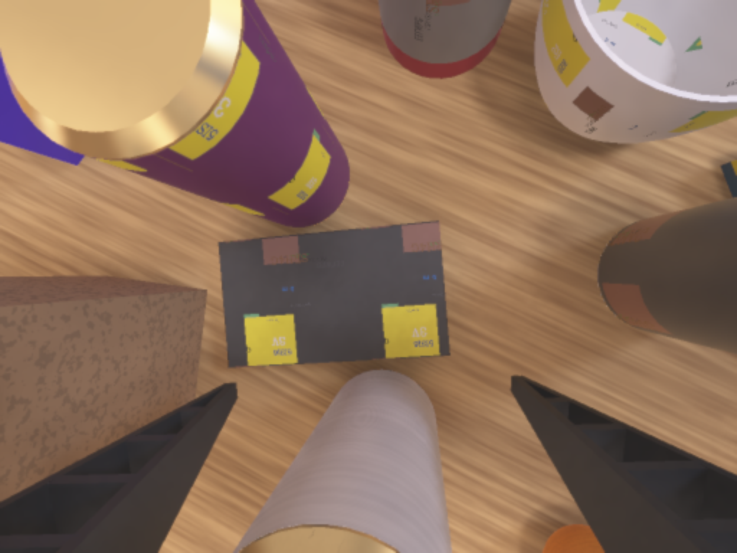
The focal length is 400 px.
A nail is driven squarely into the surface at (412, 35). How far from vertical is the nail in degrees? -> 90 deg
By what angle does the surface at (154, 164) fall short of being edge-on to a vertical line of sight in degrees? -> 0 deg
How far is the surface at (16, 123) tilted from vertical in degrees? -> 0 deg
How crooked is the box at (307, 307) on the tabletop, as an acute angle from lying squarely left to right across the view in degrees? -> 5 deg
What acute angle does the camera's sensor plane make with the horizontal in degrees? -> 7 deg
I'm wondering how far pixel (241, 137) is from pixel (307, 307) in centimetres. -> 11 cm
